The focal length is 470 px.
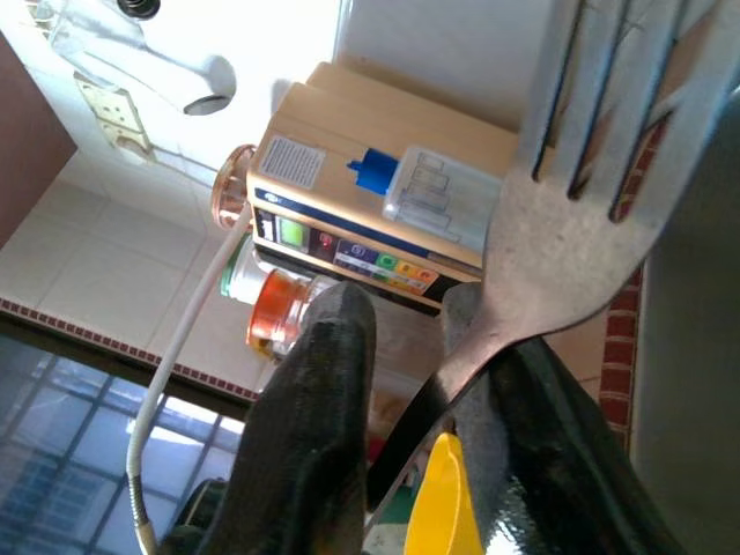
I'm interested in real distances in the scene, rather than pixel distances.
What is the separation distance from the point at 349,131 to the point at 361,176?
0.260 ft

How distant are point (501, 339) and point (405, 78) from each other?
45.9 cm

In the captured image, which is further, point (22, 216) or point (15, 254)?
point (15, 254)

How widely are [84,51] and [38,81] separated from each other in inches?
8.21

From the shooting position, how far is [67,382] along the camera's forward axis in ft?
3.371

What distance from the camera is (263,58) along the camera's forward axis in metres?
0.525

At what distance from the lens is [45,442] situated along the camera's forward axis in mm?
1000

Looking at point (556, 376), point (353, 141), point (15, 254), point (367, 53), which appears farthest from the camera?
point (15, 254)

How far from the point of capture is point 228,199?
564 mm

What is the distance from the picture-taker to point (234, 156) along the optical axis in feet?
1.844

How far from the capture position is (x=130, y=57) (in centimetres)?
57.2

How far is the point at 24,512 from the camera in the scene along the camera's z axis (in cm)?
97.3

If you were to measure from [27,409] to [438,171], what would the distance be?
3.662 ft

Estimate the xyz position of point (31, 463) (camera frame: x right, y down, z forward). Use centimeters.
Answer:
(-73.3, 41.8, 99.0)

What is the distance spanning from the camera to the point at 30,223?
3.232 ft

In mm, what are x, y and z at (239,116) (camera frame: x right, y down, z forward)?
(-179, -210, 629)

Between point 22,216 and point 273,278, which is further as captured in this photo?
point 22,216

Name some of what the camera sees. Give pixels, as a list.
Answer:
- metal fork [568, 220]
